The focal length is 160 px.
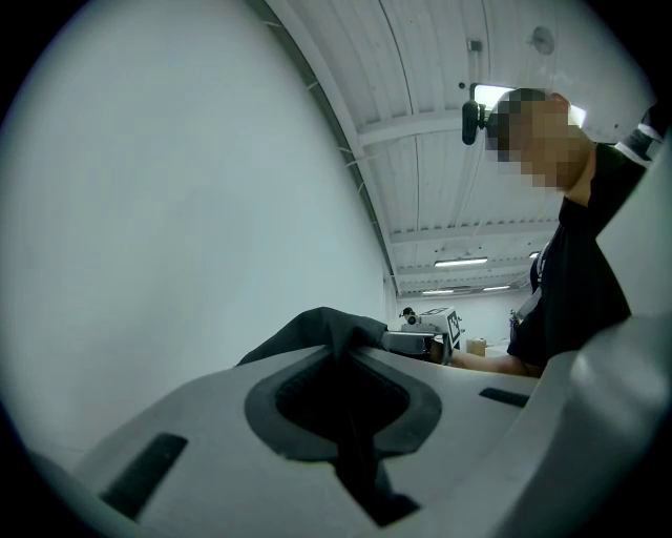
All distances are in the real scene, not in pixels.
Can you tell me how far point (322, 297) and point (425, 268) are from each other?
3.94 metres

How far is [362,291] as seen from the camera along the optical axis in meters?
1.50

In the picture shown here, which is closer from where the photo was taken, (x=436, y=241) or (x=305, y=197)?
(x=305, y=197)

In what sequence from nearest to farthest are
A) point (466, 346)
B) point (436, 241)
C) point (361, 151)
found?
point (361, 151) → point (436, 241) → point (466, 346)

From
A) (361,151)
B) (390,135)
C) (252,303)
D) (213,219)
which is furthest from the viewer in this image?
(361,151)

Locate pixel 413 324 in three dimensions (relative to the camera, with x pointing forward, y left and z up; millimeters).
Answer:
(282, -151, -107)

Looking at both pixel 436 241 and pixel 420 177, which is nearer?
pixel 420 177

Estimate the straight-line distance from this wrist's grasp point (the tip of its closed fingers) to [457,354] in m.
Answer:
0.27

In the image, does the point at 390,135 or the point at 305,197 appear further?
the point at 390,135

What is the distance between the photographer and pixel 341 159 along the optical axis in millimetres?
1260

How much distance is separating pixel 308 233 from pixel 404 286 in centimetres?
506.2

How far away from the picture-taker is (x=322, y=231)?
0.86 meters

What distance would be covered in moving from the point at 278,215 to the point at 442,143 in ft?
5.58

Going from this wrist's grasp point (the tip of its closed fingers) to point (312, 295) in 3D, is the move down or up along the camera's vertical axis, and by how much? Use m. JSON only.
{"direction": "down", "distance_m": 0.067}

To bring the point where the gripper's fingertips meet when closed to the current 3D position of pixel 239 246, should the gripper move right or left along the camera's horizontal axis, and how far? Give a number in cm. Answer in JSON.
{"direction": "left", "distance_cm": 26.8}

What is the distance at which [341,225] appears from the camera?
3.741ft

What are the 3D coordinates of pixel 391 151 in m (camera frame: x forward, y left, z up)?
(1.322, -0.552, 1.172)

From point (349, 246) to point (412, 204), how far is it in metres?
1.40

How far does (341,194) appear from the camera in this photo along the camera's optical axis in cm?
118.3

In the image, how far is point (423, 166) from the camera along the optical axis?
1.41m

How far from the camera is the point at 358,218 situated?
1569 mm

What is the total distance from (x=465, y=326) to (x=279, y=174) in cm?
649.1

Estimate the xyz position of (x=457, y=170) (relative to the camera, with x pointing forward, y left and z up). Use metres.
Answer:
(1.345, -1.358, 1.102)

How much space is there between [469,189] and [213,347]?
2606 millimetres

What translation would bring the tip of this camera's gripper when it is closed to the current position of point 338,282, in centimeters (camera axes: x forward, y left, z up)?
(89.0, -1.0, -2.9)

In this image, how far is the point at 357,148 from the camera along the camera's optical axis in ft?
3.85

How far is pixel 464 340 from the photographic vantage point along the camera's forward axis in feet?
13.95
